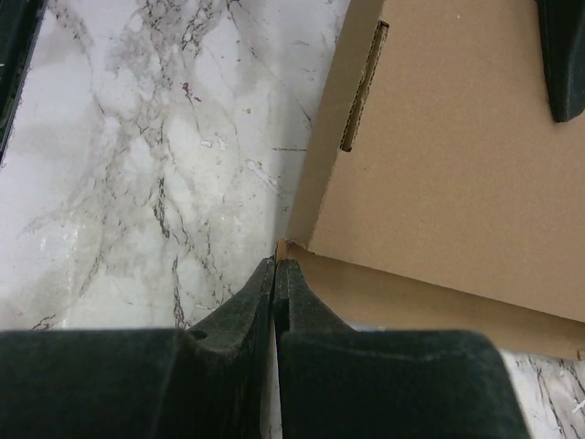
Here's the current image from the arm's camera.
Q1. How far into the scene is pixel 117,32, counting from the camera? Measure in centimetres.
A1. Somewhere near 19.6 centimetres.

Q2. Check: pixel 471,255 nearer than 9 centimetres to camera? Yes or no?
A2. No.

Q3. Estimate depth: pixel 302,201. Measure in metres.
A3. Roughly 0.148 metres.

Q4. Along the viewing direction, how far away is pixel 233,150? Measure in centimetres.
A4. The depth is 19.0 centimetres.

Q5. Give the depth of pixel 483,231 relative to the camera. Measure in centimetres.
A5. 15.3 centimetres.

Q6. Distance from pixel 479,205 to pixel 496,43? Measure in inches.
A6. Close to 2.7 inches.

